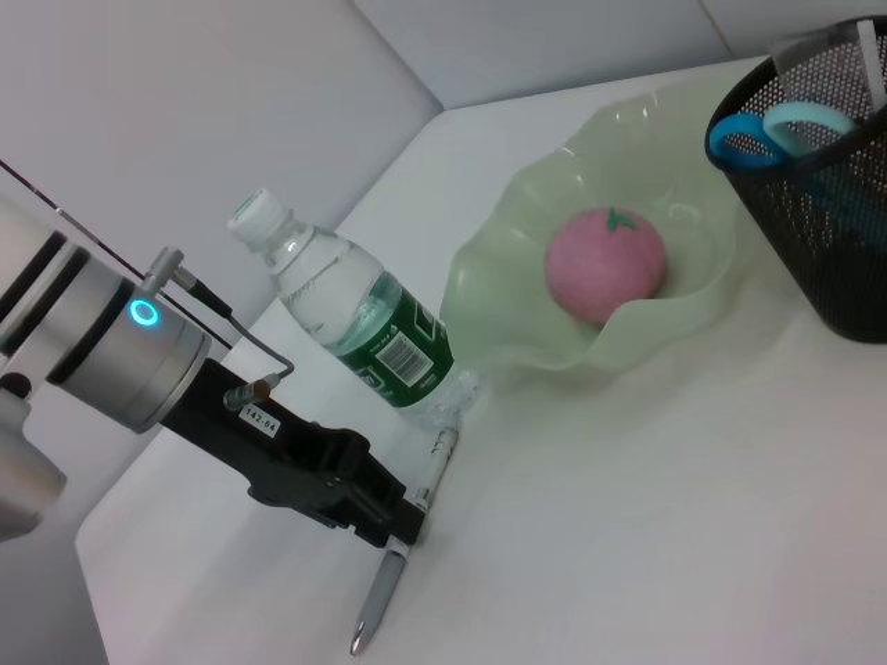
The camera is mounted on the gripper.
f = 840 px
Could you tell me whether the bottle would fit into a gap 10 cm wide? Yes
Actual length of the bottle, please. That's around 17.8 cm.
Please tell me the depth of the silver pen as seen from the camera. I'd say 45.3 cm.
